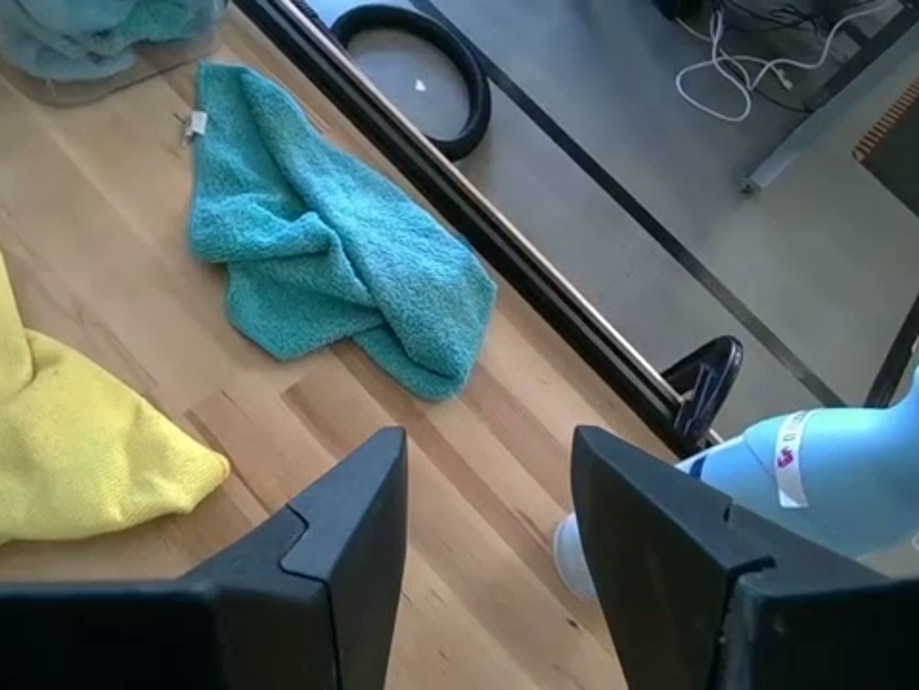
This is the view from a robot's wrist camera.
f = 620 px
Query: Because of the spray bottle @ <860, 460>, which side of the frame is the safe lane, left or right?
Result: Left.
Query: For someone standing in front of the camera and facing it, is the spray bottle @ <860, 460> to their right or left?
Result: Left.
